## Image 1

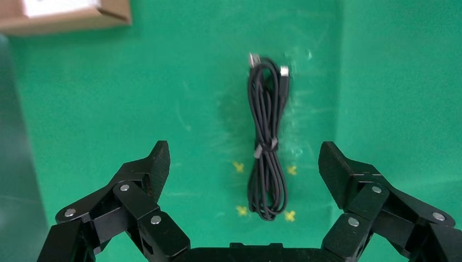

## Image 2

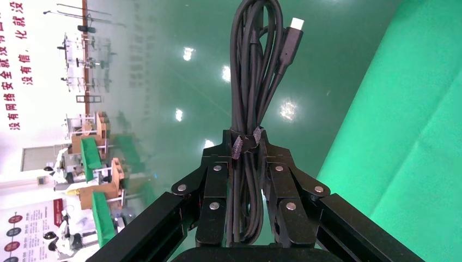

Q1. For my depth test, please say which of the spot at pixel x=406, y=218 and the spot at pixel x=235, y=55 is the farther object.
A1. spot at pixel x=406, y=218

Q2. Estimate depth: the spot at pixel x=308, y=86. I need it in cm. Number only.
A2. 53

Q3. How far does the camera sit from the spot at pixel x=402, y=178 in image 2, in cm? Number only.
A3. 40

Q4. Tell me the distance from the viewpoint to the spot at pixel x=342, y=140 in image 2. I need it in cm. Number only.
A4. 48

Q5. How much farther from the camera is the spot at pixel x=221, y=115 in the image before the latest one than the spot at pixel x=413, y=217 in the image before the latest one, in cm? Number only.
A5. 21

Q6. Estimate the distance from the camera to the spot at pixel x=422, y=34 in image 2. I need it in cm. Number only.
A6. 36

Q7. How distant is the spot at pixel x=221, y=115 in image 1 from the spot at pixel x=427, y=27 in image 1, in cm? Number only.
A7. 24

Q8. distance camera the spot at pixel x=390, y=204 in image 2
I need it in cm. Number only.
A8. 42

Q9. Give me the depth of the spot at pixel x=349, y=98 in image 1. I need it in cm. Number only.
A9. 27

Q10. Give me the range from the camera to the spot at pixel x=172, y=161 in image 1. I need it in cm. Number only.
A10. 34

